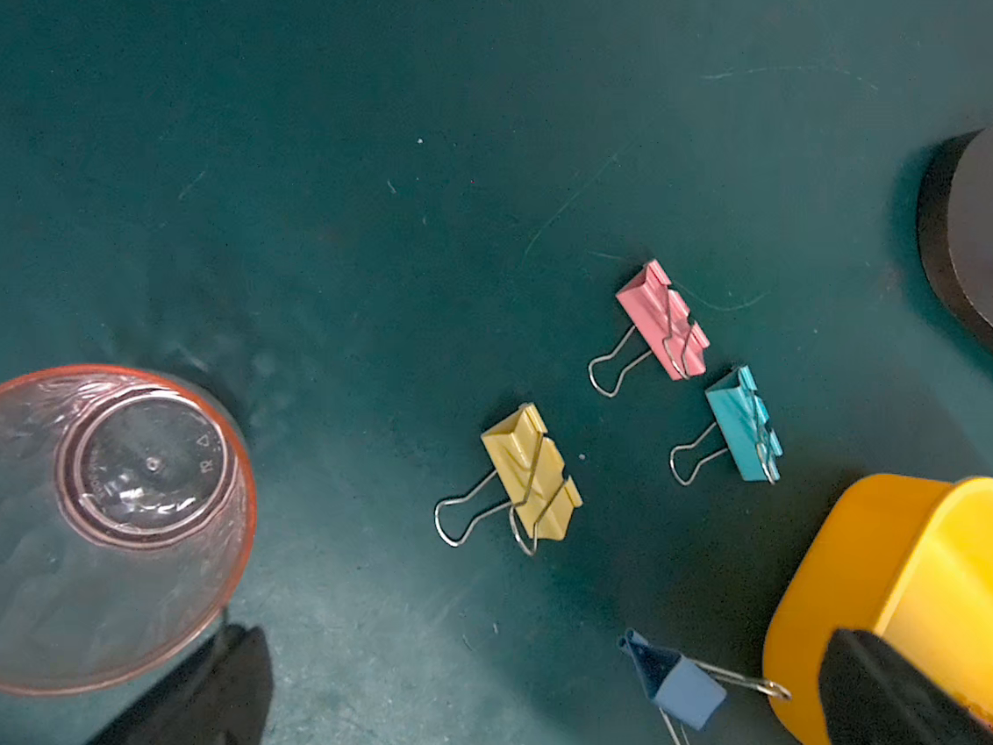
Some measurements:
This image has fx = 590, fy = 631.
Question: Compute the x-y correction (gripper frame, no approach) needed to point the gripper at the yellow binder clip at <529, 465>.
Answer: left 0.8 cm, down 7.3 cm

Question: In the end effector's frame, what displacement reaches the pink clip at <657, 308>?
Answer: right 5.1 cm, down 2.6 cm, forward 18.5 cm

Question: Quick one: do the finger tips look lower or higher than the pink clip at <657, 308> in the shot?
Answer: lower

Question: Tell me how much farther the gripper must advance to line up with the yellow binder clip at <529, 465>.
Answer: approx. 13.8 cm

